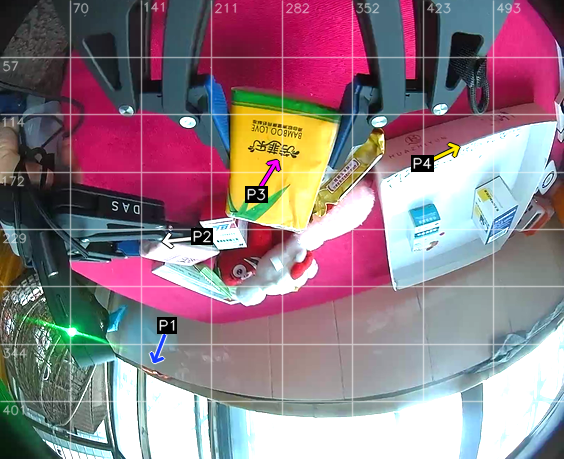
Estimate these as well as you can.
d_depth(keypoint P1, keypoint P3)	673 millimeters
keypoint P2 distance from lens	158 millimeters
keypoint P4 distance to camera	116 millimeters
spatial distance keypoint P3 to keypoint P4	136 millimeters
